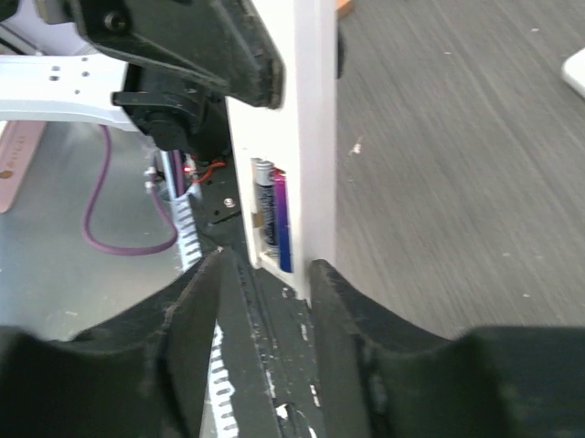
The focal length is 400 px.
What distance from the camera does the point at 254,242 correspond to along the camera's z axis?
0.557 ft

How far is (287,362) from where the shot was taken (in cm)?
37.3

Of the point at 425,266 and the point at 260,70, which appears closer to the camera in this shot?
the point at 260,70

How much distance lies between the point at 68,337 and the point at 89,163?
0.799 feet

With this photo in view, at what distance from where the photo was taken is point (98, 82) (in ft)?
1.141

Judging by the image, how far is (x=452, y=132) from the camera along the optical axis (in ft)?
1.221

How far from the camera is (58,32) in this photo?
22.56 inches

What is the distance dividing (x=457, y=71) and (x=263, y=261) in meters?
0.315

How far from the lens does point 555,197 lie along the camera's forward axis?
12.85 inches

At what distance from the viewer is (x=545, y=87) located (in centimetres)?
35.2

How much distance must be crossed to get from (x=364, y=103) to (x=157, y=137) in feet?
0.696

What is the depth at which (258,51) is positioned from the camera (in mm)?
105

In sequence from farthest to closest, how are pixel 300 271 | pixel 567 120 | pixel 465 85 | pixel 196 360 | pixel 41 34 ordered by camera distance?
pixel 41 34
pixel 465 85
pixel 567 120
pixel 300 271
pixel 196 360

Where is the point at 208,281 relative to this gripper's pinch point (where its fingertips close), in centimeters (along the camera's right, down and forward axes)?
(-1.4, 0.2, -3.0)

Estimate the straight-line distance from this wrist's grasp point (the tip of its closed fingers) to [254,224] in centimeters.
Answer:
2.3

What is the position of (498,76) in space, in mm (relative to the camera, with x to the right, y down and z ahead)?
(188, -131, 369)

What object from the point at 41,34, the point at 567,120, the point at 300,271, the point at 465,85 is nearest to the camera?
the point at 300,271

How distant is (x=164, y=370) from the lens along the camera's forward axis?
0.220 ft

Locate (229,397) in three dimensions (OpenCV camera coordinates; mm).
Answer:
(-62, 176, 383)

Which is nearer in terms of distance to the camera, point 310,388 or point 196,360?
point 196,360

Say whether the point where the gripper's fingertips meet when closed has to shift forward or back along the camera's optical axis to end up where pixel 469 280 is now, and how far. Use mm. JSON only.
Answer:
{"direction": "forward", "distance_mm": 185}

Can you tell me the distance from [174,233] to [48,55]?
0.391m

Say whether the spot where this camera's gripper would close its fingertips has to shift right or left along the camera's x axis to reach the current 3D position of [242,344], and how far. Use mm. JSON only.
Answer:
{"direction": "left", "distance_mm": 39}

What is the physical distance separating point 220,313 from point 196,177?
162 mm

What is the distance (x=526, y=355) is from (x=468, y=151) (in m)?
0.363

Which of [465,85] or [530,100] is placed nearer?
[530,100]

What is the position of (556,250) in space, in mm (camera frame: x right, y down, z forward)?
(205, 25, 316)
